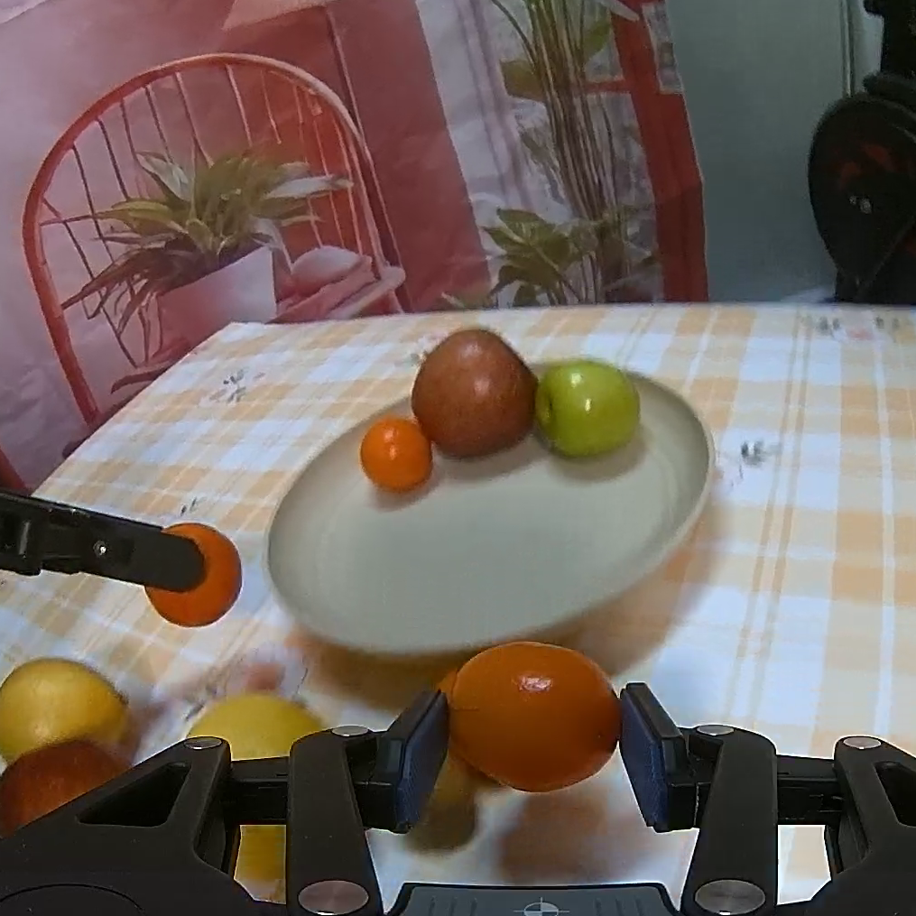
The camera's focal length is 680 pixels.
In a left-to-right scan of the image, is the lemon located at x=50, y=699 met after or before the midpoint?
before
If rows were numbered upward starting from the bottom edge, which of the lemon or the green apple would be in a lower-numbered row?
the lemon
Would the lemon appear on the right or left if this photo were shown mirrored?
right
